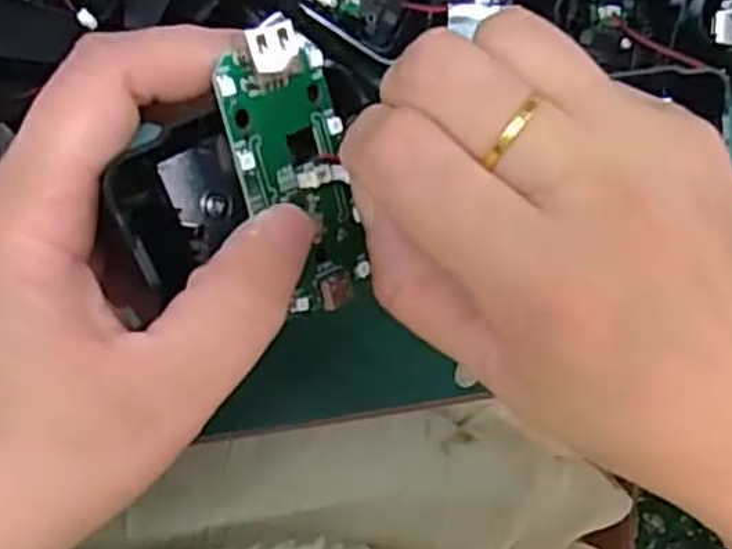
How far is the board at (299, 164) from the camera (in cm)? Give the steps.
Edge pixels: (258, 25), (335, 310)
True span ≈ 6.8 cm
Span in the image = √((335 − 258)² + (310 − 25)²) = 295 px
Focal length ≈ 830 px
Depth = focal length × true span / span in the image = 830 × 6.8 / 295 = 19.1 cm
